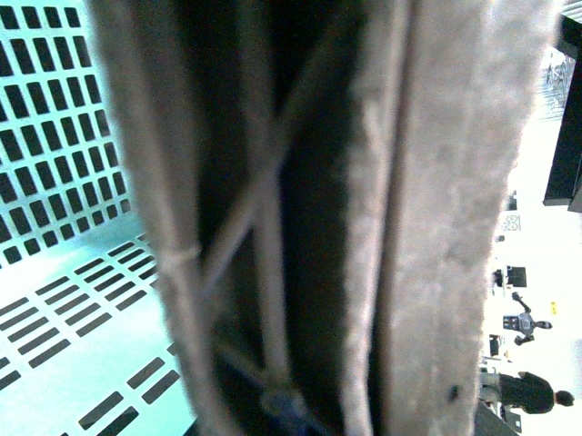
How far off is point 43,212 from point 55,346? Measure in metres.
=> Approx. 0.102 metres
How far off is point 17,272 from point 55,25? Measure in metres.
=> Approx. 0.170 metres
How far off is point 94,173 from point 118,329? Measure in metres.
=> Approx. 0.127 metres
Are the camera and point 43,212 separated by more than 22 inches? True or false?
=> False
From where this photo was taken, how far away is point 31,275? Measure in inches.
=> Approx. 10.4 inches
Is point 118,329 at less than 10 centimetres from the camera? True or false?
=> False
